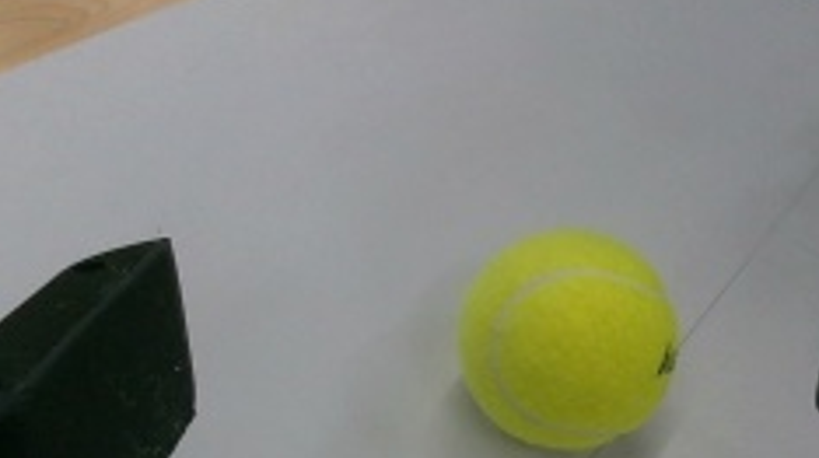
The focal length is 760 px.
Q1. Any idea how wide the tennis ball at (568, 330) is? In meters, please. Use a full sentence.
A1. The true width of the tennis ball at (568, 330) is 0.061 meters.

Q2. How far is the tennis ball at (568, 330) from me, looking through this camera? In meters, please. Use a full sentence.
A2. The tennis ball at (568, 330) is at a depth of 0.203 meters.

